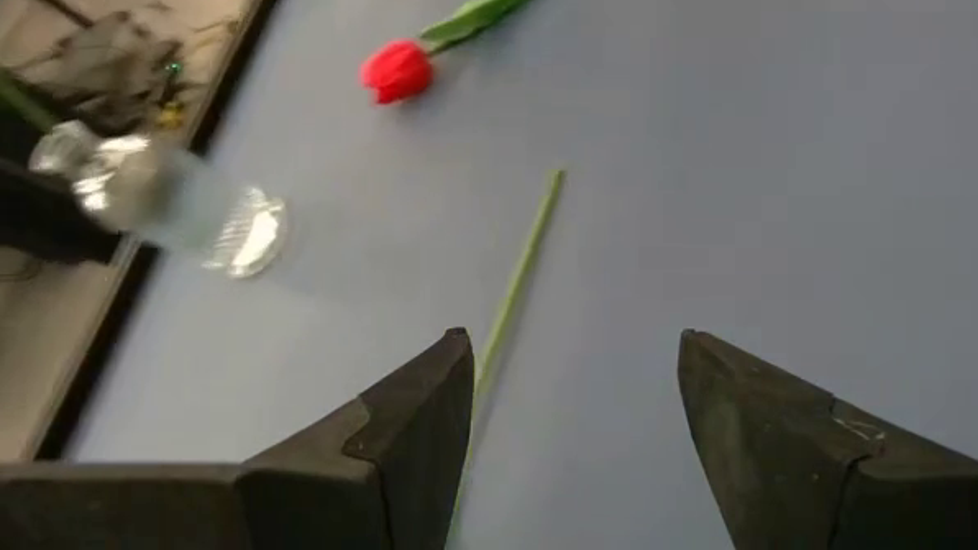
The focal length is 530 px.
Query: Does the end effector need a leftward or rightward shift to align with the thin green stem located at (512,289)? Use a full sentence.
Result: To reach the thin green stem located at (512,289), the hand has to go left.
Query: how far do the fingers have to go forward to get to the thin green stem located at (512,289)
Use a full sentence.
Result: Along the tool axis, the thin green stem located at (512,289) sits beyond the tool tip by 0.156 m.
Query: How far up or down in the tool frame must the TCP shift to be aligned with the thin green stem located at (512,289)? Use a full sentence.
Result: The gripper's vertical error to the thin green stem located at (512,289), expressed in its own frame, is 0.053 m down.
